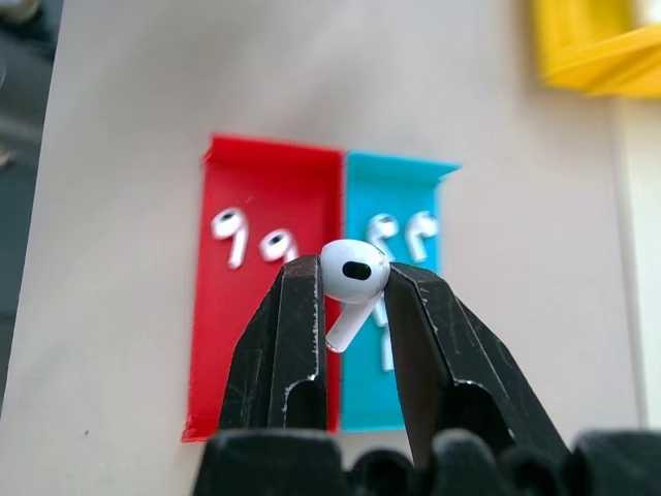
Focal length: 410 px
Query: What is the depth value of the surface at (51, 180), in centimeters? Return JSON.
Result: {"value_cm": 21.0}
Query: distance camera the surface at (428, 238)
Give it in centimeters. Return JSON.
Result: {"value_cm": 25.1}
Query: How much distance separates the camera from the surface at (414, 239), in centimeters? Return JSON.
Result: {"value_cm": 24.5}
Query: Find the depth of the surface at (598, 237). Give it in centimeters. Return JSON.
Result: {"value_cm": 29.4}
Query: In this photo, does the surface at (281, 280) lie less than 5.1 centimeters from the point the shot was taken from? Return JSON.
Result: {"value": false}
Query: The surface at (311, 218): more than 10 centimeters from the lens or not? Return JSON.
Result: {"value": true}
